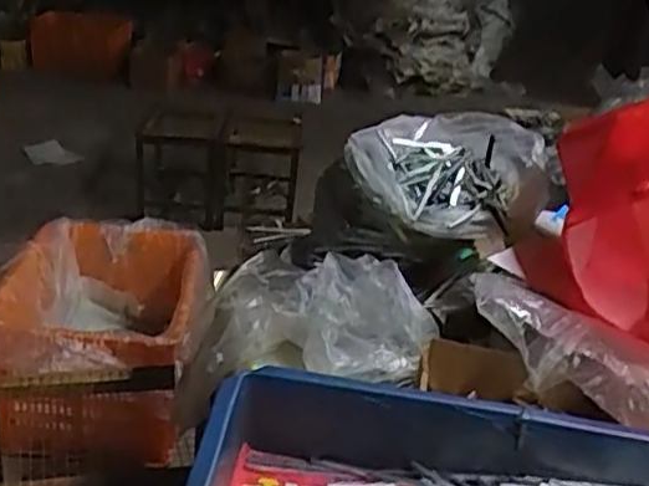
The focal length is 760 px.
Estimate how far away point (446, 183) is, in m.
0.746
